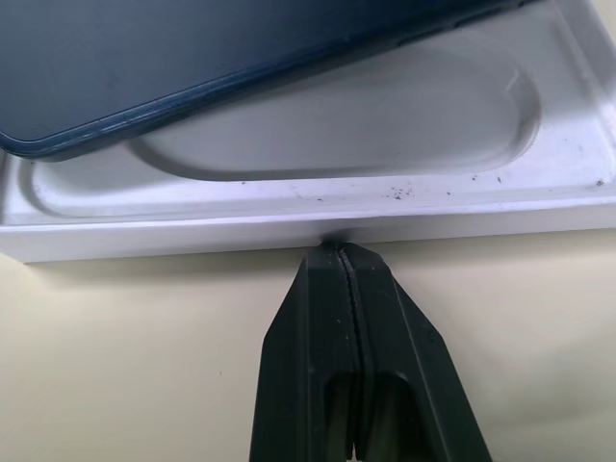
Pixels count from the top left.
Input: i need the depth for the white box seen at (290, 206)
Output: 9.6 cm.
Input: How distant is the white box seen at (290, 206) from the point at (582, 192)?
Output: 8.0 cm.
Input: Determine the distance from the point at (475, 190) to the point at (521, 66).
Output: 5.4 cm.
